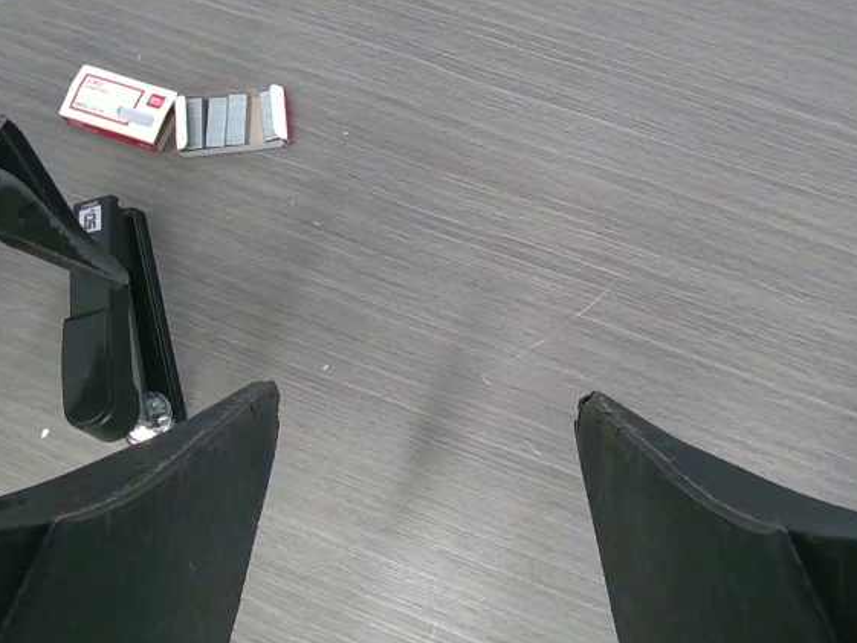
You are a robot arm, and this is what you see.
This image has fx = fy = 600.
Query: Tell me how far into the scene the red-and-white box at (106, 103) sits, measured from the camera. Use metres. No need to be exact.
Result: About 0.38 m.
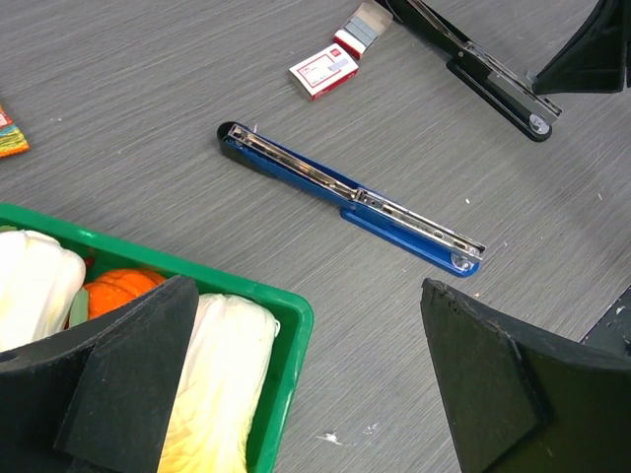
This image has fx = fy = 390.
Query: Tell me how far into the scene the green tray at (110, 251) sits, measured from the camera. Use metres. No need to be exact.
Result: About 0.27 m.
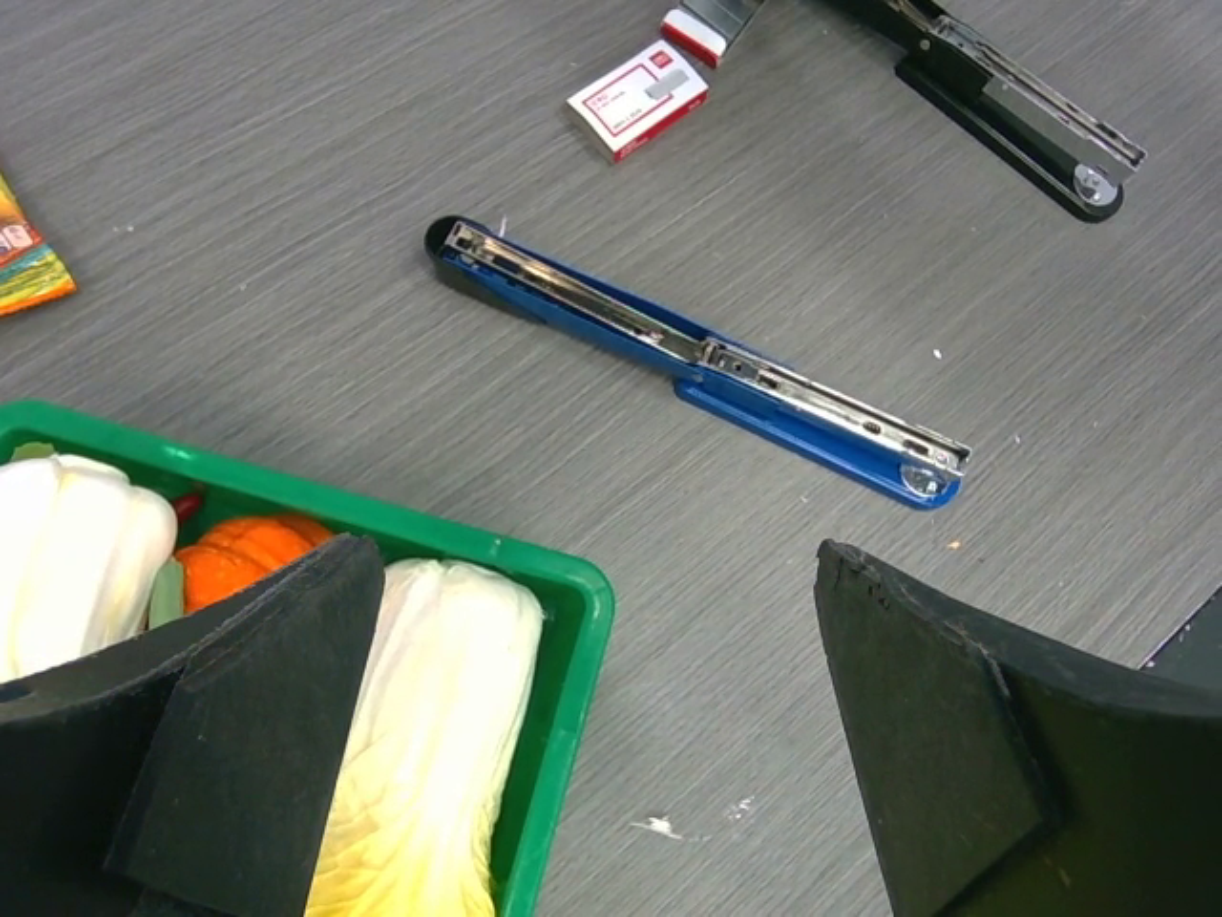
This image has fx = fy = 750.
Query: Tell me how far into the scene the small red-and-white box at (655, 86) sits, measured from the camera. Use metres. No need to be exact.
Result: About 0.40 m.
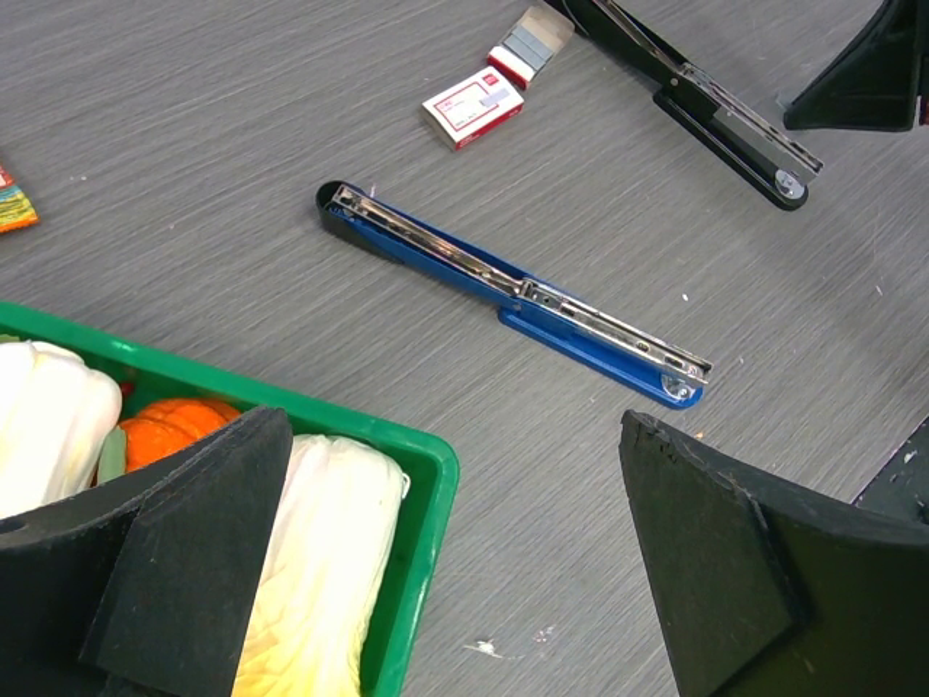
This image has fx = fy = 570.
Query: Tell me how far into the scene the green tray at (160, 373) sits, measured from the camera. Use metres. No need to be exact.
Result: About 0.27 m.
